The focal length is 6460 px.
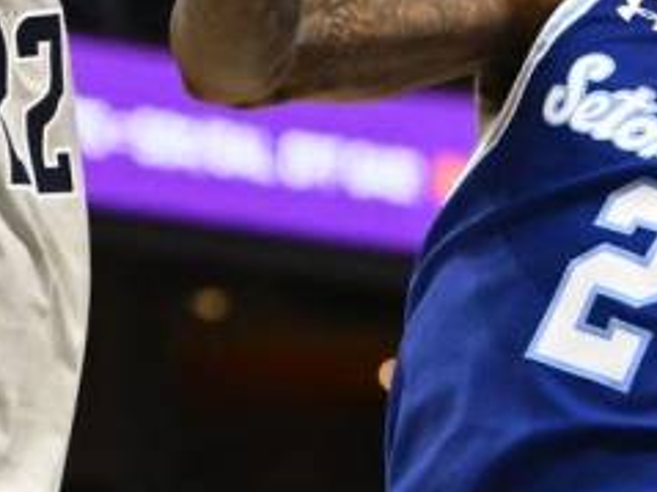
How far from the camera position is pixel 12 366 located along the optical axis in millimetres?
6918

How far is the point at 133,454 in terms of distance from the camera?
36.4 metres

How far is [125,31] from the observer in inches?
972

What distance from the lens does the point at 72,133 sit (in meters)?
7.47

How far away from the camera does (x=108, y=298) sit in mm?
36724

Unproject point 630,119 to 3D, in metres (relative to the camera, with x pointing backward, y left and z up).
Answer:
(-8.93, -0.42, 0.17)

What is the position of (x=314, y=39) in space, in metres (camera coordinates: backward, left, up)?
(-8.95, 0.02, 0.29)

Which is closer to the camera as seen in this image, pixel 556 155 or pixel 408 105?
pixel 556 155

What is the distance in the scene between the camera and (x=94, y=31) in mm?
24515

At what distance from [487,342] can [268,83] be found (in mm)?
514

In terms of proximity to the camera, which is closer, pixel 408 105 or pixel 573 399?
pixel 573 399

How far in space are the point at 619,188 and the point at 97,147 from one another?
15713mm

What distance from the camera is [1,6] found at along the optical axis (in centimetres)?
721

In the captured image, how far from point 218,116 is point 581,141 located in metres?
16.6

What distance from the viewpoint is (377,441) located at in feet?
140

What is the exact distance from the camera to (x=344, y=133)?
2633 cm

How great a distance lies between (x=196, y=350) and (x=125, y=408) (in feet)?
17.2

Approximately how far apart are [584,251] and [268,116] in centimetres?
1722

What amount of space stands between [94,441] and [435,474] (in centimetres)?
2789

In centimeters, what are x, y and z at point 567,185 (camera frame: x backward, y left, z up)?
(-882, -33, 8)
